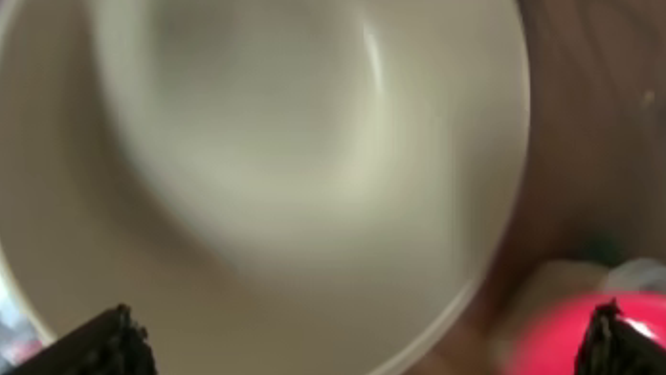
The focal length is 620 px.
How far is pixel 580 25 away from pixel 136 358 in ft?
1.13

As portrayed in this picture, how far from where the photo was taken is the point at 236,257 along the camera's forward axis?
236 mm

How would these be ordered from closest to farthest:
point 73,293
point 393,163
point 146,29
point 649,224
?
point 73,293
point 146,29
point 393,163
point 649,224

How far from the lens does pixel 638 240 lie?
45.0 cm

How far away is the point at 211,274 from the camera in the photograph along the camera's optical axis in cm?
22.7

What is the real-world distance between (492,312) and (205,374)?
0.24 metres

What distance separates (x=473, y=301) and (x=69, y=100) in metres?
0.26

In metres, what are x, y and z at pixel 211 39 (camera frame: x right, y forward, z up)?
(-0.042, 0.216, 0.052)

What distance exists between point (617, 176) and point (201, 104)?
0.31 metres

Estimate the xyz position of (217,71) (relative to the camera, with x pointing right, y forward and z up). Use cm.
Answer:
(-4.1, 22.1, 4.1)

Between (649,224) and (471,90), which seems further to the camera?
(649,224)

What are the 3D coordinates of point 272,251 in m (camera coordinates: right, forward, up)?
(-0.022, 0.241, -0.024)

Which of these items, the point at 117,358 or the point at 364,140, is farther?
the point at 364,140

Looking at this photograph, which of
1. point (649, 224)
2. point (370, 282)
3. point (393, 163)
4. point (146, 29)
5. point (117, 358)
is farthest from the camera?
point (649, 224)

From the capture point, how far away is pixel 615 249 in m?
0.44

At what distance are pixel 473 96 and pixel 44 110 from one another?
14.0 cm

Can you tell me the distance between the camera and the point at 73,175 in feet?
0.63

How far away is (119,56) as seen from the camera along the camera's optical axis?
20.1cm

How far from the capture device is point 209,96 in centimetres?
22.2

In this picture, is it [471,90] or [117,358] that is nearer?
[117,358]

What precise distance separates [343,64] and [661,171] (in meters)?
0.32

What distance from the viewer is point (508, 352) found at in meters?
0.37

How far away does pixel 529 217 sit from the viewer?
14.99 inches
